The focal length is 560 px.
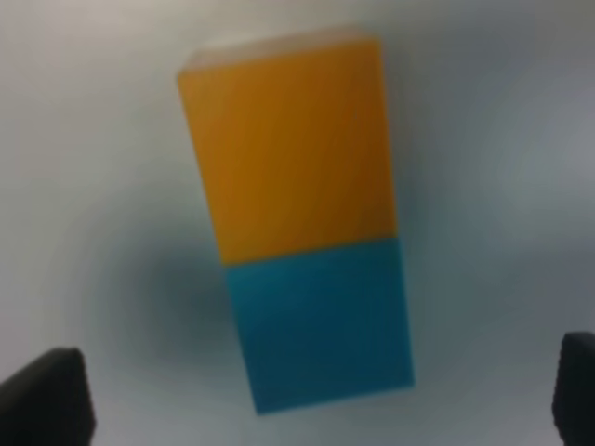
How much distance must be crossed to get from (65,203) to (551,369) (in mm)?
189

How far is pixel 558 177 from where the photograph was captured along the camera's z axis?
19.4 centimetres

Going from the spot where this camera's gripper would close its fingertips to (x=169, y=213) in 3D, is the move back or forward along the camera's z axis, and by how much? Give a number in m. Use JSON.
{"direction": "forward", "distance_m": 0.064}

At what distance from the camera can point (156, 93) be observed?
0.564 ft

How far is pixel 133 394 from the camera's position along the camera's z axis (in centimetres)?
20.5

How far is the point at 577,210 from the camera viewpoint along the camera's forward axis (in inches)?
7.83

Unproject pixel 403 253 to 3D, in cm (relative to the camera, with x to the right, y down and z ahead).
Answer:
(3.9, 0.9, 20.0)

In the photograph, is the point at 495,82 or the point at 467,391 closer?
the point at 495,82

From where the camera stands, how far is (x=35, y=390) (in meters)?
0.099

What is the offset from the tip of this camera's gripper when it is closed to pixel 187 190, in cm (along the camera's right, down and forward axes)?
(-4.0, -4.3, 6.2)

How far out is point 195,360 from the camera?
0.204 metres

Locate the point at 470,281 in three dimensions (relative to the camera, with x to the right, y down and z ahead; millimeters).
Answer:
(64, 20, 204)

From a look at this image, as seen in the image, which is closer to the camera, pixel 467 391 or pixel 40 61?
pixel 40 61

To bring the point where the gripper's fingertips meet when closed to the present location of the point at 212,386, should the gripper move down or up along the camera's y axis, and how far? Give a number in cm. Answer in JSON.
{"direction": "down", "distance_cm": 2.9}

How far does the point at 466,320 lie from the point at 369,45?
122 mm

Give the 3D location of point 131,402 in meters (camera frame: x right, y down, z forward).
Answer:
(-0.060, 0.064, 0.207)

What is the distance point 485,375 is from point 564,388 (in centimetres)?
10.9

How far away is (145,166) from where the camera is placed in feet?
0.585

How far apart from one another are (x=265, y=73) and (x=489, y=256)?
0.383ft

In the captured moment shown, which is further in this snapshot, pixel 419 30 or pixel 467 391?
pixel 467 391

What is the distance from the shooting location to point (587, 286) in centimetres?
21.0

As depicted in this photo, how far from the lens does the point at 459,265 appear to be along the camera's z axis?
0.202 metres

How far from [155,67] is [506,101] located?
11.1 centimetres

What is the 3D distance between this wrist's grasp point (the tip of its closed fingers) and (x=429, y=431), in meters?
0.127

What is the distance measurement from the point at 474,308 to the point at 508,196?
43 millimetres
